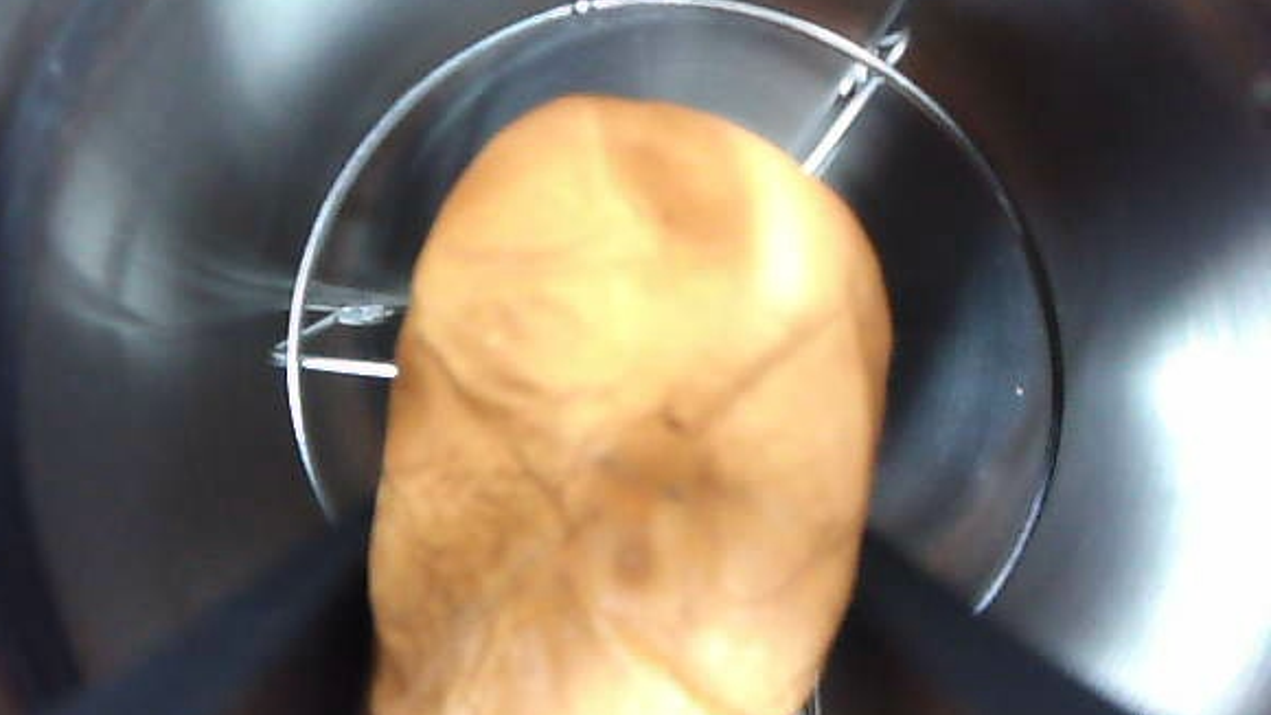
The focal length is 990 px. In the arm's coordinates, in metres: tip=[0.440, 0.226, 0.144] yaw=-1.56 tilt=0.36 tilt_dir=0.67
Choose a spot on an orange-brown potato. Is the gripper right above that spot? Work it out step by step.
Orange-brown potato: at (638, 485)
Going straight down, the gripper lands at: (595, 521)
Offset right in the picture ≈ 0.010 m
Offset up in the picture ≈ 0.015 m
Picture right, in the arm's axes = (cos(yaw), sin(yaw)) = (cos(-1.56), sin(-1.56)) = (0.011, -1.000)
Picture up, in the arm's axes = (-sin(yaw), cos(yaw)) = (1.000, 0.011)
Move = offset right · picture right + offset up · picture up = 0.010 · (0.011, -1.000) + 0.015 · (1.000, 0.011) = (0.015, -0.010) m
Goal = tip + move = (0.440, 0.226) + (0.015, -0.010) = (0.455, 0.216) m
Length of the move = √(0.015² + (-0.010)²) = 0.018 m
Lined up (within 0.02 m)? 0.018 < 0.02, so yes
